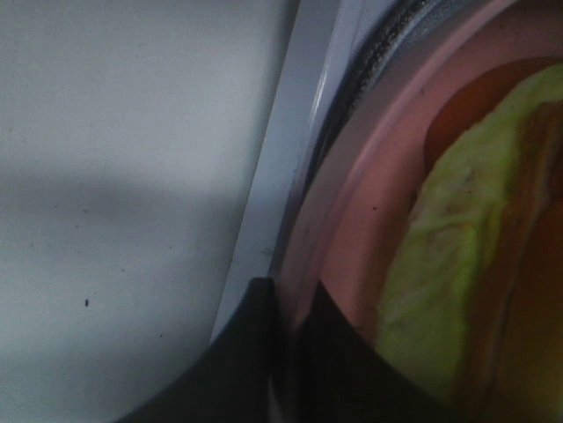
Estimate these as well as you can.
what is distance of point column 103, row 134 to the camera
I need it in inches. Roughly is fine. 6 inches
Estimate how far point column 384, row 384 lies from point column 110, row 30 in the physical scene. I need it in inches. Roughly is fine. 6 inches
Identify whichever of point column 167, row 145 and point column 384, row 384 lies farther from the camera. point column 167, row 145
